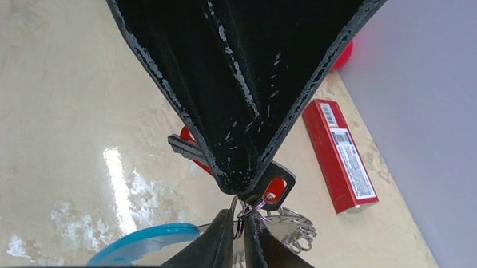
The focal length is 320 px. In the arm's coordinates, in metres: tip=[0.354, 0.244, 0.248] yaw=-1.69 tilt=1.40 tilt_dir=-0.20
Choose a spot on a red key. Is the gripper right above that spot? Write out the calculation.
Red key: at (274, 191)
Going straight down, the gripper lands at: (237, 215)
Offset right in the image ≈ 0.005 m
Offset up in the image ≈ 0.001 m
Image right, in the arm's axes = (cos(yaw), sin(yaw)) = (cos(-1.69), sin(-1.69)) = (-0.119, -0.993)
Image up, in the arm's axes = (-sin(yaw), cos(yaw)) = (0.993, -0.119)
Move = offset right * image right + offset up * image up = 0.005 * (-0.119, -0.993) + 0.001 * (0.993, -0.119) = (0.000, -0.005) m
New position = tip + move = (0.354, 0.244) + (0.000, -0.005) = (0.354, 0.239) m
Length of the move = sqrt(0.000^2 + (-0.005)^2) = 0.005 m
Lined up (within 0.02 m)? 0.005 < 0.02, so yes
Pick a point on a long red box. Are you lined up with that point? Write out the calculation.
Long red box: at (339, 153)
Going straight down, the gripper lands at: (237, 215)
Offset right in the image ≈ 0.240 m
Offset up in the image ≈ 0.206 m
Image right, in the arm's axes = (cos(yaw), sin(yaw)) = (cos(-1.69), sin(-1.69)) = (-0.119, -0.993)
Image up, in the arm's axes = (-sin(yaw), cos(yaw)) = (0.993, -0.119)
Move = offset right * image right + offset up * image up = 0.240 * (-0.119, -0.993) + 0.206 * (0.993, -0.119) = (0.176, -0.263) m
New position = tip + move = (0.354, 0.244) + (0.176, -0.263) = (0.530, -0.019) m
Length of the move = sqrt(0.176^2 + (-0.263)^2) = 0.316 m
Lined up (within 0.02 m)? 0.316 >= 0.02, so no
